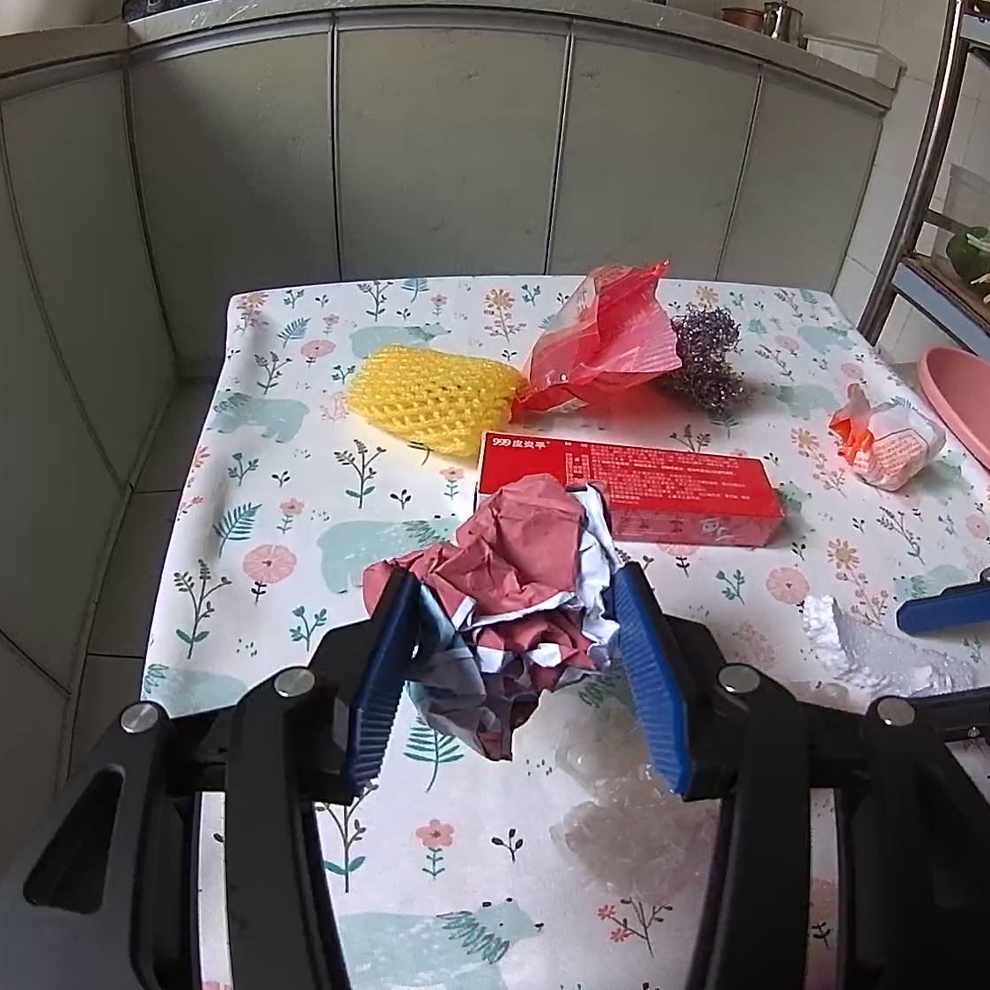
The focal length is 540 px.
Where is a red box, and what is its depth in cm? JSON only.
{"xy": [662, 495], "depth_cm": 22.7}
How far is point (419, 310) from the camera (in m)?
0.36
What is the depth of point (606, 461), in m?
0.24
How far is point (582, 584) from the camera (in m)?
0.12
